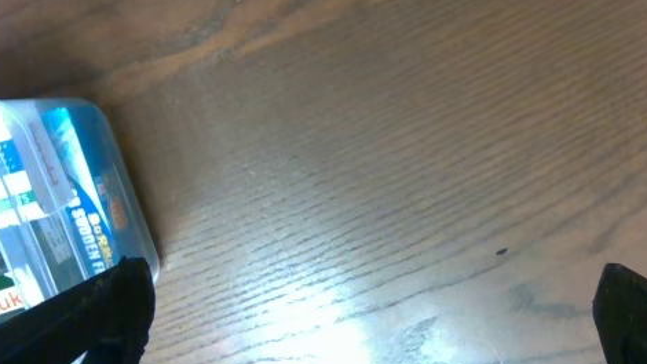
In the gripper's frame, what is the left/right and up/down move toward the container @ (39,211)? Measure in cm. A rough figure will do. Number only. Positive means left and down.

(15, 4)

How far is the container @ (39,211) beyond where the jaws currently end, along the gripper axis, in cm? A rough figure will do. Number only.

9

